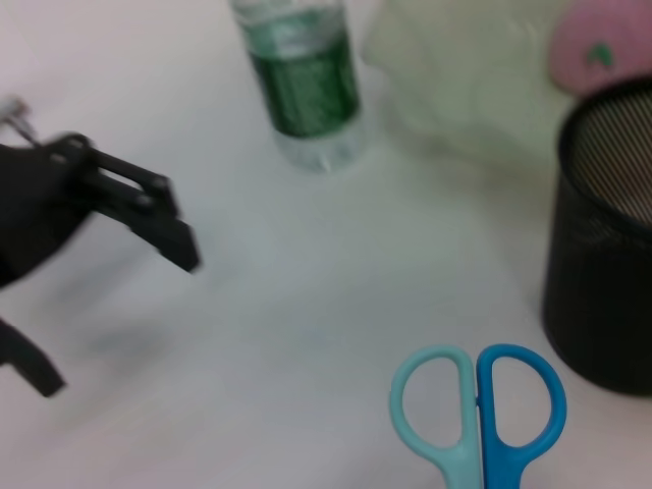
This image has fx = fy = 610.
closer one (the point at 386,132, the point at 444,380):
The point at 444,380
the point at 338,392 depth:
0.287m
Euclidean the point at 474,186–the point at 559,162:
0.141m
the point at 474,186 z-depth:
0.354m
